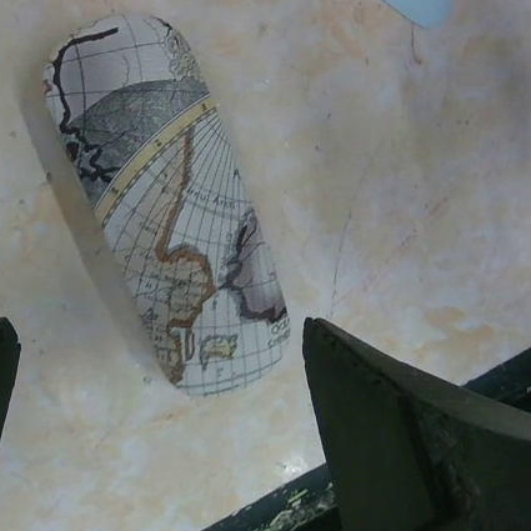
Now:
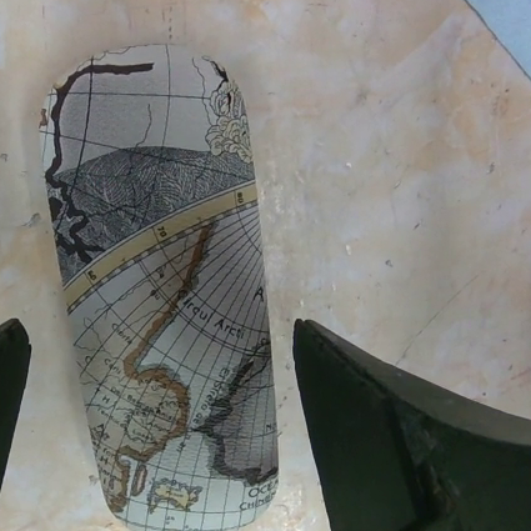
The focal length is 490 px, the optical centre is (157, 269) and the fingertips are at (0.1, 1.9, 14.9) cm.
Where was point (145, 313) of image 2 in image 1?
[161, 207]
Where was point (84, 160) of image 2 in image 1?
[87, 107]
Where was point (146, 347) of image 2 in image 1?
[169, 233]
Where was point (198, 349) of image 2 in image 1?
[206, 223]
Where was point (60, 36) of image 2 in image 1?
[33, 33]
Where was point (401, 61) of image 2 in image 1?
out of view
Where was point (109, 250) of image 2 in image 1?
[123, 167]
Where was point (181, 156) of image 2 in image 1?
[156, 86]
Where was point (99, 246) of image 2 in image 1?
[115, 167]
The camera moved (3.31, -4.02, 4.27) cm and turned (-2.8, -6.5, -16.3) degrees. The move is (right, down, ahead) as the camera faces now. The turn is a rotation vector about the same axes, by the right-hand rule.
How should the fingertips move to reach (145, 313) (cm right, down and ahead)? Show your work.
Same point in image 1: (161, 207)
Lens distortion: small
Without the rotation = (161, 207) rotated by (2.8, 6.5, 16.3) degrees = (237, 194)
Parallax in y = 194 - 313 = -119 px
Pixels from centre = 194 - 269 = -75 px
Depth = (focal length * move down - pixels from centre * move ahead) / parallax = (490 * (-4.02) - (-75) * 4.27) / (-119) = (-1969.8 - (-320.25)) / (-119) = -1649.55 / (-119) = 13.9 cm
Right of the camera = (x - centre x) * depth / focal length = (145 - 157) * 13.9 / 490 = -0.3 cm
Down from the camera = (y - centre y) * depth / focal length = (313 - 269) * 13.9 / 490 = 1.2 cm
From the fingertips = (right, down, depth) - fingertips = (-0.3, 1.2, 13.9) - (0.1, 1.9, 14.9) = (-0.4, -0.7, -1.0) cm
Would closing now pinch that exact spot? maybe
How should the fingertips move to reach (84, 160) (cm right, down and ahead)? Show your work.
Same point in image 1: (87, 107)
Lens distortion: small
Without the rotation = (87, 107) rotated by (2.8, 6.5, 16.3) degrees = (194, 76)
Parallax in x = 194 - 84 = 110 px
Pixels from centre = 194 - 157 = 37 px
Depth = (focal length * move right - pixels from centre * move ahead) / parallax = (490 * 3.31 - 37 * 4.27) / 110 = (1621.9 - 157.99) / 110 = 1463.91 / 110 = 13.3 cm
Right of the camera = (x - centre x) * depth / focal length = (84 - 157) * 13.3 / 490 = -2.0 cm
Down from the camera = (y - centre y) * depth / focal length = (160 - 269) * 13.3 / 490 = -3.0 cm
From the fingertips = (right, down, depth) - fingertips = (-2.0, -3.0, 13.3) - (0.1, 1.9, 14.9) = (-2.1, -4.9, -1.6) cm
Would closing now pinch that exact spot? no
